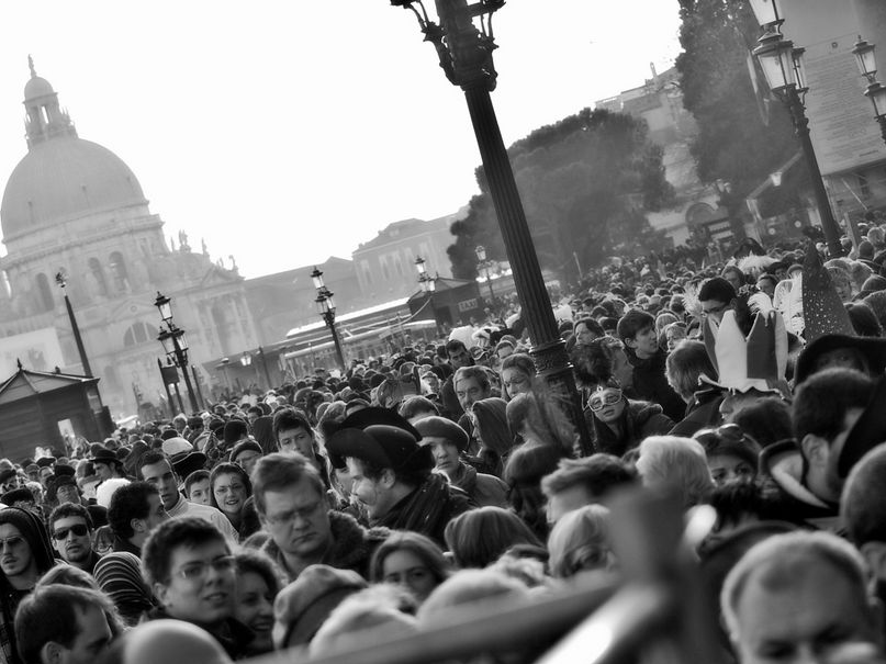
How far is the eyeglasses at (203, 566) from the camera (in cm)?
484.0
